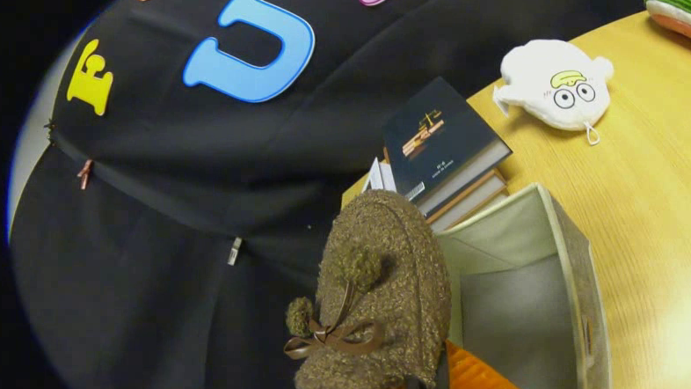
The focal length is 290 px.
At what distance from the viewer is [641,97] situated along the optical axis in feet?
0.774

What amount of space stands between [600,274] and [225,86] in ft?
2.927

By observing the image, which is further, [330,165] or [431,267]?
[330,165]

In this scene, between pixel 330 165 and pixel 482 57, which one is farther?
pixel 330 165

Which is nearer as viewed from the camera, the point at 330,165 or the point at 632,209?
the point at 632,209

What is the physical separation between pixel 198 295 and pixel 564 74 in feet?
3.860

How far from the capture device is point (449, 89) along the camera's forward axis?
45.1 cm

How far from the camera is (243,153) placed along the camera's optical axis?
2.788 feet

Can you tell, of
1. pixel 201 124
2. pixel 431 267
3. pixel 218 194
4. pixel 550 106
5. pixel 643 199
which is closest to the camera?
pixel 431 267

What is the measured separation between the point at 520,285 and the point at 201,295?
0.995 m

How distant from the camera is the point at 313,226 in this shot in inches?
42.81

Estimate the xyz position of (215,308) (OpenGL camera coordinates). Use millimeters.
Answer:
(-491, -423, -880)

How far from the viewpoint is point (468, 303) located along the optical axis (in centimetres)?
34.7

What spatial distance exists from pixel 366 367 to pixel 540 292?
0.279 m

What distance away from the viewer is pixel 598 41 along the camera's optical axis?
34.0 centimetres

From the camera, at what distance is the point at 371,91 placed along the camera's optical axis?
0.691 metres

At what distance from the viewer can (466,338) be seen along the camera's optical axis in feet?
1.052

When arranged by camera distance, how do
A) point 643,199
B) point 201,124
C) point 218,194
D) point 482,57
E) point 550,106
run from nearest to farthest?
1. point 643,199
2. point 550,106
3. point 482,57
4. point 201,124
5. point 218,194

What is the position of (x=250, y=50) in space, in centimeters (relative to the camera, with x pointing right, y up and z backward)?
(-26.5, 40.6, -60.9)

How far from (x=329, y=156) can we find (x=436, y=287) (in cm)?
75.6

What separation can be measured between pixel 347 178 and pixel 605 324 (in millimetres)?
808

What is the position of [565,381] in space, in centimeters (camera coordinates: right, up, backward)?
(22.0, -23.1, -17.6)

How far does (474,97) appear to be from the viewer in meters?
0.568
